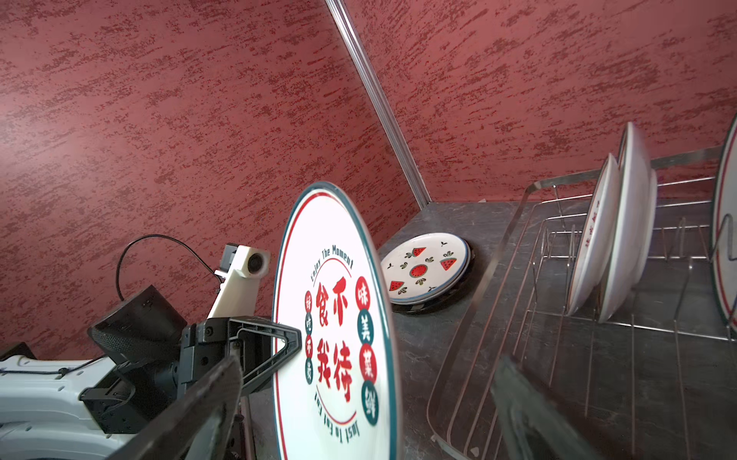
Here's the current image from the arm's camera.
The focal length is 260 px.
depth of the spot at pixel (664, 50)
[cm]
35.1 cm
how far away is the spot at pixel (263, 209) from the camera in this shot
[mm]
690 mm
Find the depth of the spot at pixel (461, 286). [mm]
454 mm
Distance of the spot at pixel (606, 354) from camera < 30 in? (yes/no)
Yes
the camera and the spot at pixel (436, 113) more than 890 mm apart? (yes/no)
No
